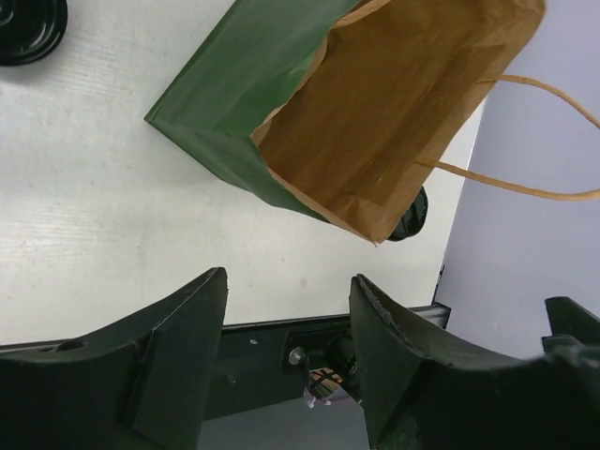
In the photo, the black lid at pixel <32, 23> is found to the left of the gripper.
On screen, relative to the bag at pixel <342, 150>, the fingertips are lower.
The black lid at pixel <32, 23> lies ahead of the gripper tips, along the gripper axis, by 19.8 cm.
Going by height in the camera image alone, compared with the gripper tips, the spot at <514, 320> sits lower.
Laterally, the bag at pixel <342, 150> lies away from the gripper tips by 4.0 cm to the right.
